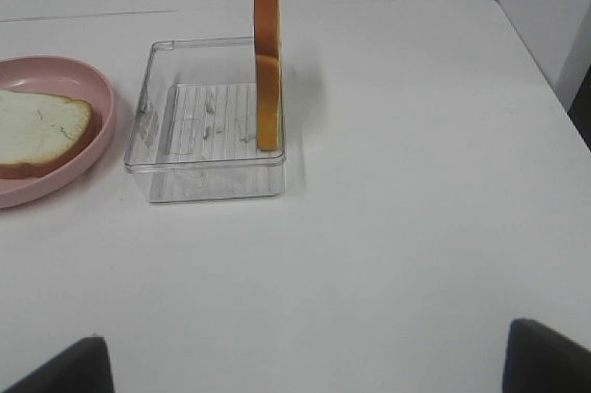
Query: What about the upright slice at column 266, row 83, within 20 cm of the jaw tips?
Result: no
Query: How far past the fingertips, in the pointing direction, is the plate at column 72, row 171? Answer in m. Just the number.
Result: 0.347
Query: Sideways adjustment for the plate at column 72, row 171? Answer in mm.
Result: left 190
